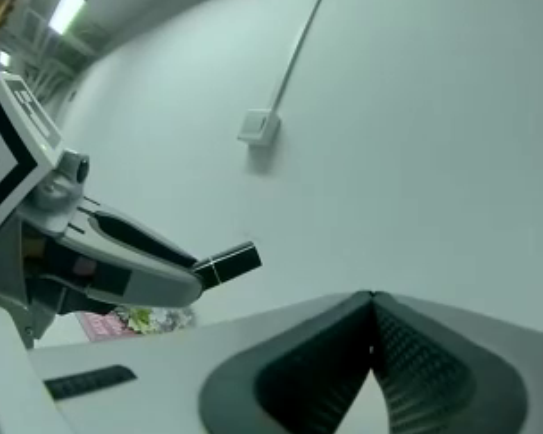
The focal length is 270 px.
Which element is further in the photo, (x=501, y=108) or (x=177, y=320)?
(x=177, y=320)

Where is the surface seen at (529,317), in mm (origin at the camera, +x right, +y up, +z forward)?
(366, -178, 280)

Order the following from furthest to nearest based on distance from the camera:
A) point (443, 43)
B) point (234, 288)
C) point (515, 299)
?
point (234, 288)
point (443, 43)
point (515, 299)

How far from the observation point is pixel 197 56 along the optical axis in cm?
109.6

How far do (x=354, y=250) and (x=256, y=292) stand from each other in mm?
245

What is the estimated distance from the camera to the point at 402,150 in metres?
0.455

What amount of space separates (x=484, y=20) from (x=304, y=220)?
0.624 m

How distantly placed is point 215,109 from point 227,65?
0.194 meters

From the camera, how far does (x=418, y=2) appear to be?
48.2 cm

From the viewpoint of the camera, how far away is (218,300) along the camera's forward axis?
68.3 centimetres

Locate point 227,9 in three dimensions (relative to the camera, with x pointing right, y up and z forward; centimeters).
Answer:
(-27.5, 94.0, 108.8)

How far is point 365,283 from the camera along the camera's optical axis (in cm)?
46.4

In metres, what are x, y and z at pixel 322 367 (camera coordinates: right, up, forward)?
(0.013, -0.047, 0.080)

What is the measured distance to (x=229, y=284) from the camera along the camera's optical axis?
2.195 ft

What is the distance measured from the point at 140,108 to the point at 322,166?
117.1cm

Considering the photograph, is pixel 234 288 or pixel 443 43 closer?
pixel 443 43

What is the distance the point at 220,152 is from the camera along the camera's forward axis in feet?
2.617

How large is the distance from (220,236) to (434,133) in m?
0.561

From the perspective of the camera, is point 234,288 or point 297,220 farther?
point 234,288

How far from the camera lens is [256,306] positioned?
607 millimetres

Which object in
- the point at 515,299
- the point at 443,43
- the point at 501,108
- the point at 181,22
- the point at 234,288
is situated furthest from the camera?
the point at 181,22

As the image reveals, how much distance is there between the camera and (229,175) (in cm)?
74.8

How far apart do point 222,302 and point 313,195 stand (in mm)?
340
